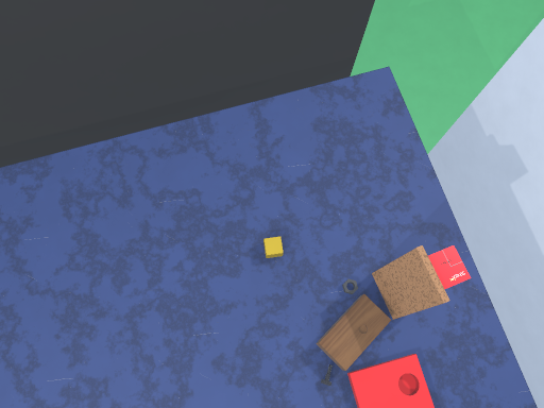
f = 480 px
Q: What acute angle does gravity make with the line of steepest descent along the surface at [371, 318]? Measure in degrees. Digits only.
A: 90
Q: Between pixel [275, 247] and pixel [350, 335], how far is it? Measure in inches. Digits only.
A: 6
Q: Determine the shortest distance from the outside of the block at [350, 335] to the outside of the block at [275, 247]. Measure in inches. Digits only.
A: 5
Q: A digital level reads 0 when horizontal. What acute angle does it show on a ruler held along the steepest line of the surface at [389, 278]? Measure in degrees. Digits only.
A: 78
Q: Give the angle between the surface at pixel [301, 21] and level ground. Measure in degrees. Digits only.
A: 90
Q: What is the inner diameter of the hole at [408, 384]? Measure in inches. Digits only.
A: 1
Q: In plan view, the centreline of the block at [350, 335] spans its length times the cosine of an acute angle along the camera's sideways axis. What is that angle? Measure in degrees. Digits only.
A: 45
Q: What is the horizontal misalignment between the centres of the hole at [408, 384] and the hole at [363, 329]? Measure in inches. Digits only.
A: 4
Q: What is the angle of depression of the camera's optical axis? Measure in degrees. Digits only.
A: 73
